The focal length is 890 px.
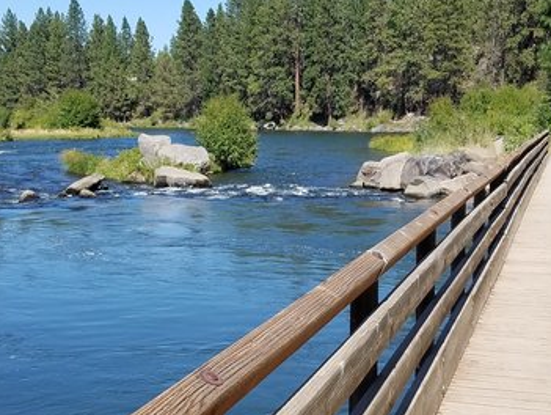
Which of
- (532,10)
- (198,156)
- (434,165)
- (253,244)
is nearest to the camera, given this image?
(253,244)

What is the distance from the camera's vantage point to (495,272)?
29.2 ft

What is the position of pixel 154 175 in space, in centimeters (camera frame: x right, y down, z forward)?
(-427, -114, 3229)

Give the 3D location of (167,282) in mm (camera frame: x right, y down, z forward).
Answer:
(-1676, 1167, 14125)

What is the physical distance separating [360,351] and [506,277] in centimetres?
636

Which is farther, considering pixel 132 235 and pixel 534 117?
pixel 534 117

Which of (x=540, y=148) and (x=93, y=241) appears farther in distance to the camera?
(x=540, y=148)

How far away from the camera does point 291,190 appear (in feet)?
94.7

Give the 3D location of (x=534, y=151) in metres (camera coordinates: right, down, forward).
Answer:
(5.62, -1.21, 19.04)

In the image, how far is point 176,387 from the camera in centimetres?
200

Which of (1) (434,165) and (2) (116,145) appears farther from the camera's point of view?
(2) (116,145)

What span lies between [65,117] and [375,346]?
3048 inches

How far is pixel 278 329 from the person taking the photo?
2662mm

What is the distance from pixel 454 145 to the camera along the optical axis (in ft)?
119

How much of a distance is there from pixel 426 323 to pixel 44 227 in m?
17.1

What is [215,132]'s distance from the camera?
37.4m

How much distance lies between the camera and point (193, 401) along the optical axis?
1943mm

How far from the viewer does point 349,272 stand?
11.3 ft

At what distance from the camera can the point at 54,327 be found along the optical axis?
11.4 metres

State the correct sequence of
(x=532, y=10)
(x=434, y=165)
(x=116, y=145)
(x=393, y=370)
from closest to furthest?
(x=393, y=370), (x=434, y=165), (x=116, y=145), (x=532, y=10)

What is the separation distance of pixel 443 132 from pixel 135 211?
764 inches

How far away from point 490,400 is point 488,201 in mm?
3126

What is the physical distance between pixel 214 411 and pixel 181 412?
0.13 meters
